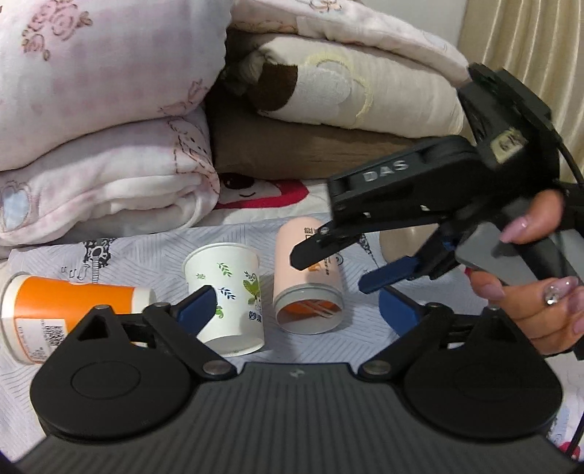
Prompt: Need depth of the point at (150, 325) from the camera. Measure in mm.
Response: Approx. 79 mm.

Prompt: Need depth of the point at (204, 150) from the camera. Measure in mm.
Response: Approx. 335 mm.

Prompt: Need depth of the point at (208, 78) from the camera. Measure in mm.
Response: Approx. 266 mm.

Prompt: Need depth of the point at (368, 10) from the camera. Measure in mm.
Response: Approx. 372 mm.

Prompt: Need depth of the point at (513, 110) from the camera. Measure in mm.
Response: Approx. 104 mm.

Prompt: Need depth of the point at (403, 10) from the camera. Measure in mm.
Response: Approx. 729 mm.

